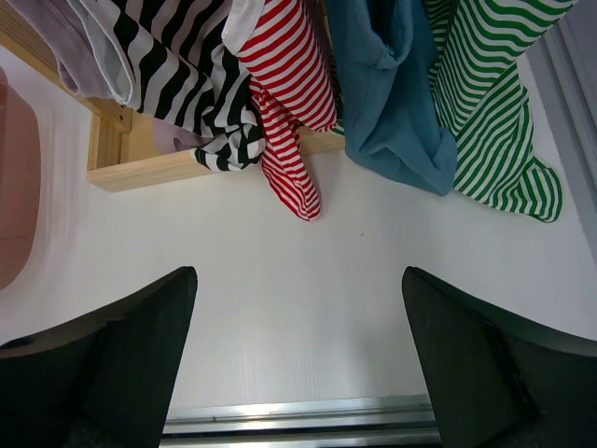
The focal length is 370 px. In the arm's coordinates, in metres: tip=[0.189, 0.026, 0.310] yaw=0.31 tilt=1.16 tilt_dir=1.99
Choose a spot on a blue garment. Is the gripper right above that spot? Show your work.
Blue garment: pixel (382, 37)
Spot straight below the gripper: (362, 312)
Gap right in the image ≈ 0.044 m
Gap up in the image ≈ 0.182 m
Image right, in the arm's axes = (cos(yaw), sin(yaw)) = (cos(0.31), sin(0.31)) = (0.952, 0.305)
Image up, in the arm's axes = (-sin(yaw), cos(yaw)) = (-0.305, 0.952)
Move = gap right · image right + gap up · image up = 0.044 · (0.952, 0.305) + 0.182 · (-0.305, 0.952) = (-0.014, 0.187) m
New position = tip + move = (0.189, 0.026) + (-0.014, 0.187) = (0.175, 0.213) m
Distance to move = √((-0.014)² + 0.187²) = 0.188 m
Lined up (within 0.02 m)? 0.188 ≥ 0.02, so no
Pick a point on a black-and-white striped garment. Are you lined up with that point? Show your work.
Black-and-white striped garment: pixel (166, 64)
Spot straight below the gripper: (362, 312)
Gap right in the image ≈ -0.126 m
Gap up in the image ≈ 0.185 m
Image right, in the arm's axes = (cos(yaw), sin(yaw)) = (cos(0.31), sin(0.31)) = (0.952, 0.305)
Image up, in the arm's axes = (-sin(yaw), cos(yaw)) = (-0.305, 0.952)
Move = gap right · image right + gap up · image up = -0.126 · (0.952, 0.305) + 0.185 · (-0.305, 0.952) = (-0.176, 0.138) m
New position = tip + move = (0.189, 0.026) + (-0.176, 0.138) = (0.013, 0.164) m
Distance to move = √((-0.176)² + 0.138²) = 0.224 m
Lined up (within 0.02 m)? 0.224 ≥ 0.02, so no
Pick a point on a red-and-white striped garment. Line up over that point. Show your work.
Red-and-white striped garment: pixel (284, 60)
Spot straight below the gripper: (362, 312)
Gap right in the image ≈ -0.028 m
Gap up in the image ≈ 0.170 m
Image right, in the arm's axes = (cos(yaw), sin(yaw)) = (cos(0.31), sin(0.31)) = (0.952, 0.305)
Image up, in the arm's axes = (-sin(yaw), cos(yaw)) = (-0.305, 0.952)
Move = gap right · image right + gap up · image up = -0.028 · (0.952, 0.305) + 0.170 · (-0.305, 0.952) = (-0.079, 0.153) m
New position = tip + move = (0.189, 0.026) + (-0.079, 0.153) = (0.110, 0.179) m
Distance to move = √((-0.079)² + 0.153²) = 0.172 m
Lined up before moving (within 0.02 m)? 0.172 ≥ 0.02, so no
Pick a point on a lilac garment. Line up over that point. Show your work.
Lilac garment: pixel (50, 18)
Spot straight below the gripper: (362, 312)
Gap right in the image ≈ -0.185 m
Gap up in the image ≈ 0.194 m
Image right, in the arm's axes = (cos(yaw), sin(yaw)) = (cos(0.31), sin(0.31)) = (0.952, 0.305)
Image up, in the arm's axes = (-sin(yaw), cos(yaw)) = (-0.305, 0.952)
Move = gap right · image right + gap up · image up = -0.185 · (0.952, 0.305) + 0.194 · (-0.305, 0.952) = (-0.235, 0.128) m
New position = tip + move = (0.189, 0.026) + (-0.235, 0.128) = (-0.046, 0.154) m
Distance to move = √((-0.235)² + 0.128²) = 0.268 m
Lined up before moving (within 0.02 m)? 0.268 ≥ 0.02, so no
